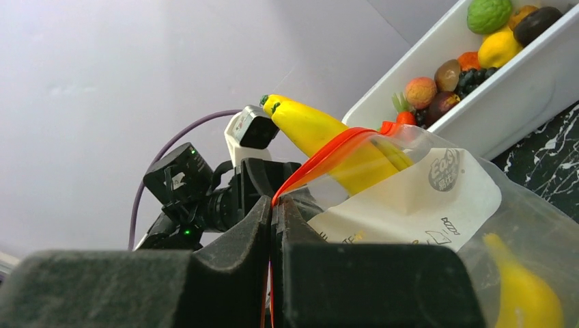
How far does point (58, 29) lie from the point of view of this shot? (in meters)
0.633
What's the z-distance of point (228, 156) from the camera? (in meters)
0.765
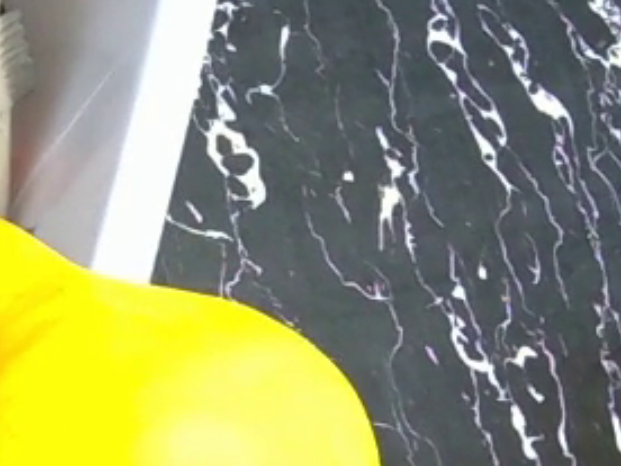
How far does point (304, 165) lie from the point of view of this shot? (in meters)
0.476
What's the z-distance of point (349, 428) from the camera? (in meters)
0.121
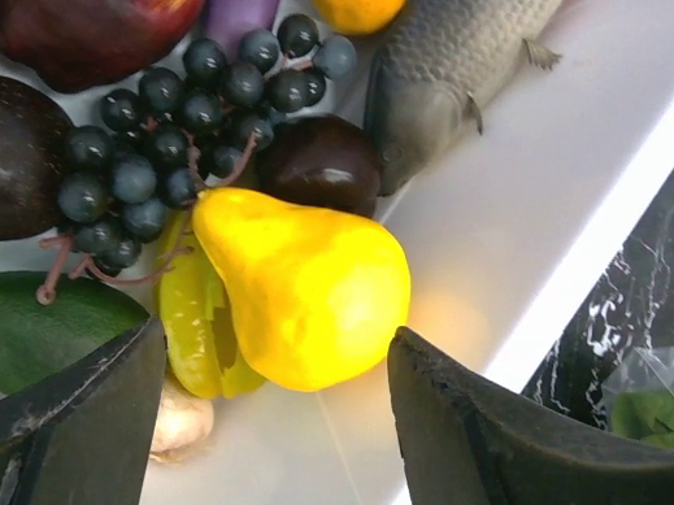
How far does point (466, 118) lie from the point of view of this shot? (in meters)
0.265
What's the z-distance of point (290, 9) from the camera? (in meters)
0.262
